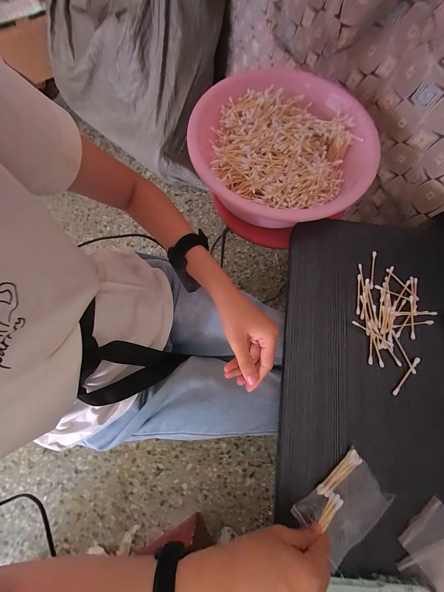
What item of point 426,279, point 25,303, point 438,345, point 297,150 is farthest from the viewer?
point 426,279

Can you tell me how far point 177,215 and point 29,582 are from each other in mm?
429

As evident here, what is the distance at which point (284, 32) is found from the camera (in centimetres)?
66.2

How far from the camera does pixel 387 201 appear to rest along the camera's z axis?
1.887 feet

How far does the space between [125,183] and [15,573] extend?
44.5 cm

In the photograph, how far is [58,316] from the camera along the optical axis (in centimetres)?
27.0

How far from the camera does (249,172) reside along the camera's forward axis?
0.40 m

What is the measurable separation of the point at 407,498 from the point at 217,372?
0.31m

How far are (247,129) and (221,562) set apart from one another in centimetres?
63.4

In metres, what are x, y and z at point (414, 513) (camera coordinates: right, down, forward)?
(0.257, 0.290, 0.287)

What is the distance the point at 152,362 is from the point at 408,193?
26.21 inches

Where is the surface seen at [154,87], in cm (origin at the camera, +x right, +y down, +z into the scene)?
(-22.4, -69.3, 71.7)

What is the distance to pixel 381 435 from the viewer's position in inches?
12.21

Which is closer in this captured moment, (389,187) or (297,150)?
(297,150)

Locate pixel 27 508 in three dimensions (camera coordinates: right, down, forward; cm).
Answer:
(-62.4, 68.1, 69.1)

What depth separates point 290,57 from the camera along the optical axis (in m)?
0.67

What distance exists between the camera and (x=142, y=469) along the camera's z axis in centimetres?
71.8

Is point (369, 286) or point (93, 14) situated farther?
point (93, 14)

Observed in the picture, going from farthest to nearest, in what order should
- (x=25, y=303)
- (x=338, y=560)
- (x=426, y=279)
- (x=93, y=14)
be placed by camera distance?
(x=426, y=279), (x=93, y=14), (x=338, y=560), (x=25, y=303)

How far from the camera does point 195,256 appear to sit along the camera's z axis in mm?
295

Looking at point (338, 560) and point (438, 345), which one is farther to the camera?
point (438, 345)

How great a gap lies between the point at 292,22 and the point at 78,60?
0.67m

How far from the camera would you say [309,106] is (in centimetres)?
45.9
